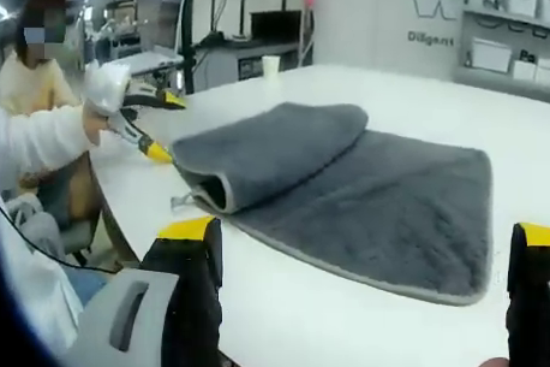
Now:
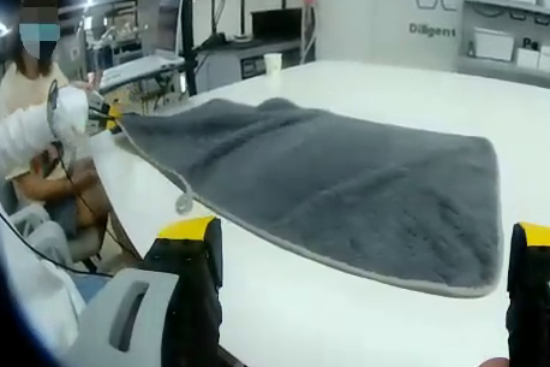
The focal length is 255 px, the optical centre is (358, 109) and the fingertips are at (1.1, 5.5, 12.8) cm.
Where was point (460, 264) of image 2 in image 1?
[450, 272]
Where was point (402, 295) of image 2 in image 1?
[395, 300]
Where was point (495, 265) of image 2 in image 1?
[484, 274]
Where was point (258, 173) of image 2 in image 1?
[257, 176]
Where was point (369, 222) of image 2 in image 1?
[363, 228]
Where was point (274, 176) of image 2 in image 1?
[272, 179]
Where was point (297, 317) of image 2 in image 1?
[291, 317]
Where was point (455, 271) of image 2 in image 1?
[445, 278]
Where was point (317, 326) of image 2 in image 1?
[311, 327]
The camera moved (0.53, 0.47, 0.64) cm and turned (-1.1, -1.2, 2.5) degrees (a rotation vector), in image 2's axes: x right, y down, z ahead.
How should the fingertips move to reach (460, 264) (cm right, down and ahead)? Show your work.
Match in image 1: (450, 272)
Lens distortion: too large to triangulate
Estimated depth: about 18.8 cm
Right of the camera: about 9.3 cm
Down from the camera: about 14.2 cm
Offset = (right, down, depth) - fingertips = (9.3, 14.2, 18.8) - (1.1, 5.5, 12.8) = (8.2, 8.7, 6.0) cm
Is that point where the fingertips would close? no
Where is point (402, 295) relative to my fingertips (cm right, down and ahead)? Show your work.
Match in image 1: (395, 300)
Lens distortion: too large to triangulate
Estimated depth: about 16.8 cm
Right of the camera: about 3.7 cm
Down from the camera: about 15.5 cm
Offset = (right, down, depth) - fingertips = (3.7, 15.5, 16.8) - (1.1, 5.5, 12.8) = (2.6, 10.0, 4.0) cm
Is that point where the fingertips would close? no
